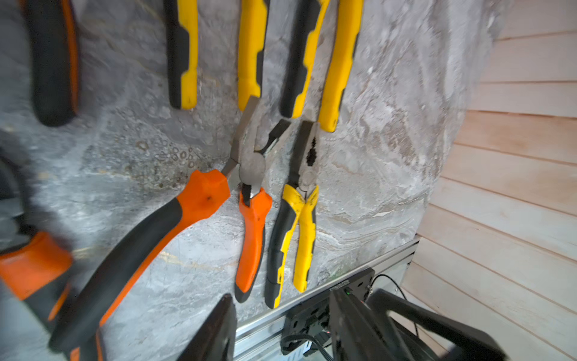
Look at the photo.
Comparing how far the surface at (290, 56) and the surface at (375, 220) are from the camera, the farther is the surface at (375, 220).
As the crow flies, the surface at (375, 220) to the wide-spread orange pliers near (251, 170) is 25.6 cm.
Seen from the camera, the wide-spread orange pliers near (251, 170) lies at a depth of 12.9 cm.
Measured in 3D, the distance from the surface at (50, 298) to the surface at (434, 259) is 62.4 cm.
